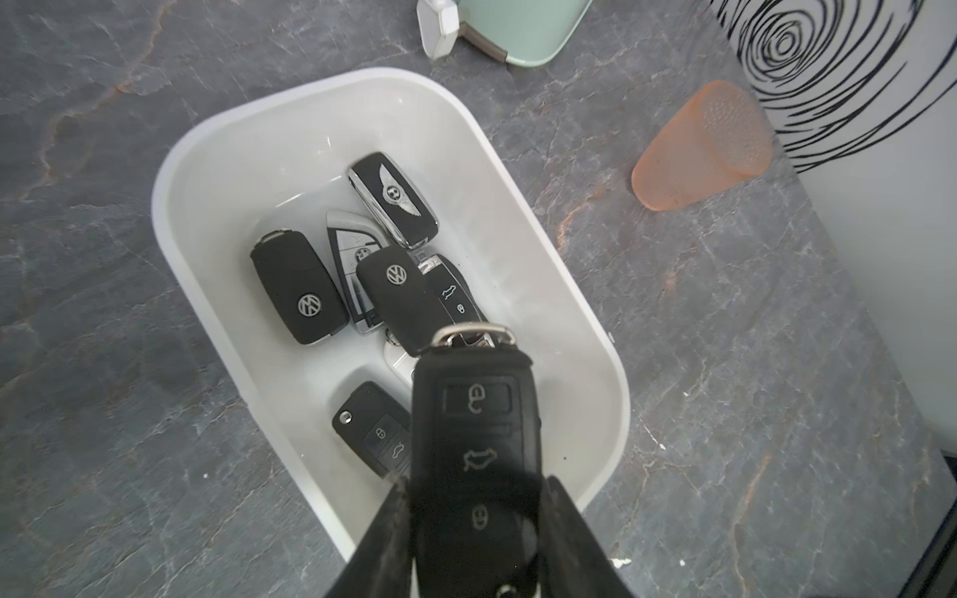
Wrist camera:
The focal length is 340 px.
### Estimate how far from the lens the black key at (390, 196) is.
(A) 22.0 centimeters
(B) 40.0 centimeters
(A)

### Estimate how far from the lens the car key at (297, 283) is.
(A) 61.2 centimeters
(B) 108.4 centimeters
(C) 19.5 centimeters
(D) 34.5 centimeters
(C)

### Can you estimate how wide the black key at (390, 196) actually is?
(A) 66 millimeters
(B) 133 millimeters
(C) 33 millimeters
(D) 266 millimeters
(C)

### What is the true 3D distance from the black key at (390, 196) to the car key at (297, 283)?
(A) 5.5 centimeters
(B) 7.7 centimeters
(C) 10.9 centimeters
(B)

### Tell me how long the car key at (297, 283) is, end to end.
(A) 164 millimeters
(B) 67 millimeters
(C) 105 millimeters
(B)

